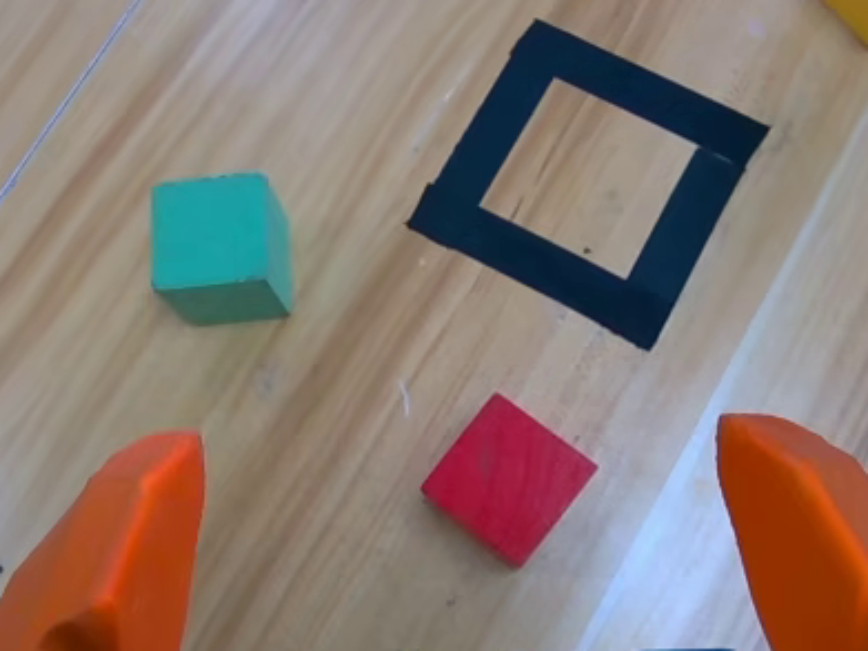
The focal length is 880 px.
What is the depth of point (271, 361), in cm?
33.1
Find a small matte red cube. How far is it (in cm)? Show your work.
Pixel: (507, 478)
Edges: (458, 440), (558, 518)
Size in pixels = √((558 − 458)² + (518 − 440)²) = 127 px
True size ≈ 3.9 cm
Distance from the camera = focal length × true size / size in pixels = 880 × 3.9 / 127 = 27.0 cm
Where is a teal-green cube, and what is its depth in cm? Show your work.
Pixel: (220, 238)
Edges: (215, 177), (225, 324)
Size in pixels = √((225 − 215)² + (324 − 177)²) = 147 px
True size ≈ 5.4 cm
Distance from the camera = focal length × true size / size in pixels = 880 × 5.4 / 147 = 32.3 cm
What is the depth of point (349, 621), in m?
0.307
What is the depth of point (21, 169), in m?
0.358
